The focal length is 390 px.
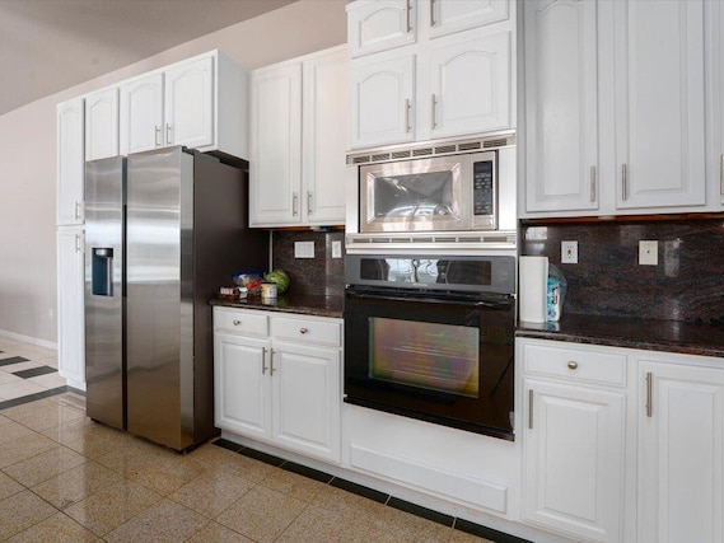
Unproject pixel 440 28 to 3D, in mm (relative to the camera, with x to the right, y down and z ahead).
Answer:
(374, -1153, 1855)

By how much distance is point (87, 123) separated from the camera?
3102 millimetres

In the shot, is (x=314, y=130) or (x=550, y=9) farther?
(x=314, y=130)

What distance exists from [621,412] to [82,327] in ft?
12.1

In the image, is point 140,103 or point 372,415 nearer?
point 372,415

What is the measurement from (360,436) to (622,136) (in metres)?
1.87

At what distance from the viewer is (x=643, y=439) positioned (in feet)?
4.70

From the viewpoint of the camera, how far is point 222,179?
99.7 inches

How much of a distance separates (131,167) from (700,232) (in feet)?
10.3

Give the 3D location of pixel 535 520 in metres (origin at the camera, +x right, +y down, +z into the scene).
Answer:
(0.72, 1.04, 1.64)

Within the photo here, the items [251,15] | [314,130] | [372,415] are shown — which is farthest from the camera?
[251,15]

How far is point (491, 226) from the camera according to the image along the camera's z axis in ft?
5.66

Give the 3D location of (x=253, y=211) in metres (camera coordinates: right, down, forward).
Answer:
(-0.74, -0.41, 2.69)

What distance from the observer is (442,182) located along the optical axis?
6.04 feet

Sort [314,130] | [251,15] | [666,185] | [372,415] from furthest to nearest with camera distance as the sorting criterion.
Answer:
[251,15]
[314,130]
[372,415]
[666,185]

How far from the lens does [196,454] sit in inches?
93.8

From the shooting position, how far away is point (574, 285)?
6.64ft

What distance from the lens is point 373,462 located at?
2.00m

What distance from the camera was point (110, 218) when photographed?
2.58 meters

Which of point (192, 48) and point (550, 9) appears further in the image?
point (192, 48)

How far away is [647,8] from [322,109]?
5.40 ft

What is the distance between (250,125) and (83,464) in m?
2.31

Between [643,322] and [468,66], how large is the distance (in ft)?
4.69
